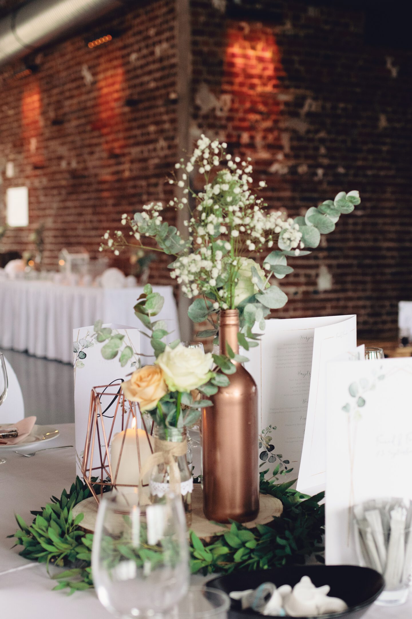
the glass jar vase at [172, 468] width: 0.05 m
the copper geometric lantern width: 0.10 m
the copper bottle vase at [231, 441] width: 0.07 m
the copper geometric lantern depth value: 1.56 m
line length the green leaf garland at [206, 559] to the wooden log slice at [197, 515]: 0.12 m
the printed menu card at [296, 392] depth value: 1.68 m
max-extent winner the glass jar vase at [172, 468] vs the copper bottle vase at [231, 441]: the copper bottle vase
